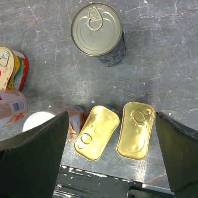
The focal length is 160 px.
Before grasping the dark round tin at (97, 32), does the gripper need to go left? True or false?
True
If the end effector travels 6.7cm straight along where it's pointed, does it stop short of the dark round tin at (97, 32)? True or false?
True
